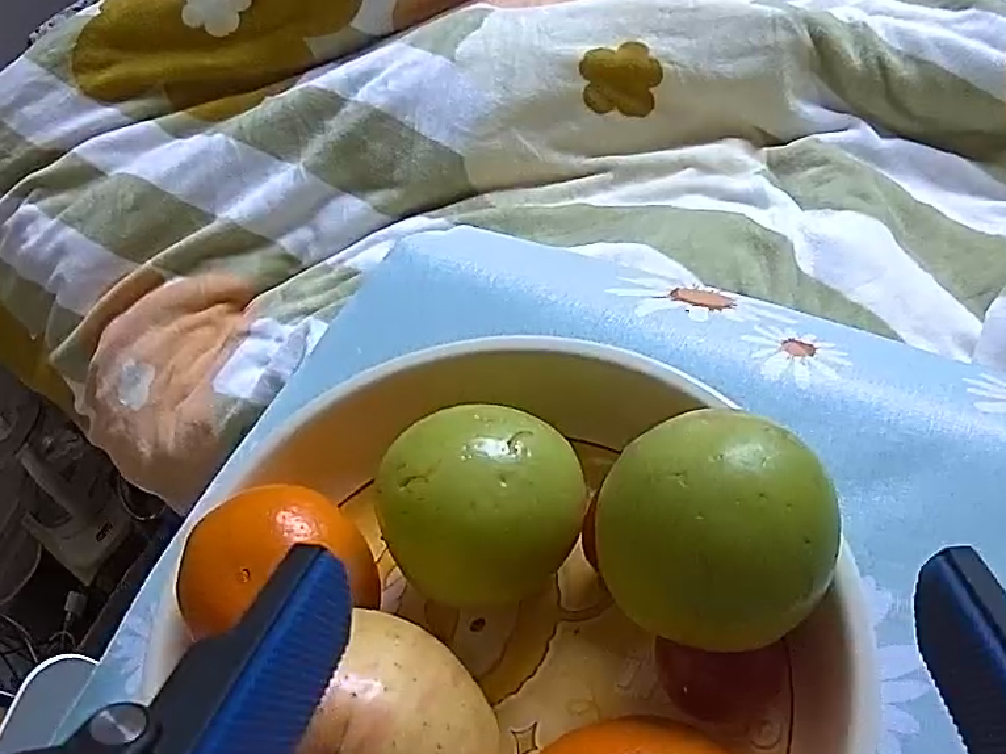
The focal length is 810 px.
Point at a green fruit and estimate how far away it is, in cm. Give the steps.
Pixel: (715, 516)
Endpoints: (601, 494), (833, 565)
Span in the image = √((833 − 601)² + (565 − 494)²) = 243 px
Physical span ≈ 5.2 cm
Depth = focal length × physical span ÷ span in the image = 810 × 5.2 ÷ 243 = 17.3 cm
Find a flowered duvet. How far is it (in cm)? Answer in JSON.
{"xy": [912, 66], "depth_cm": 55.1}
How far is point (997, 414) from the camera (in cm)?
23.5
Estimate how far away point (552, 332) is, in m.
0.285
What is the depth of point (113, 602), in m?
0.976
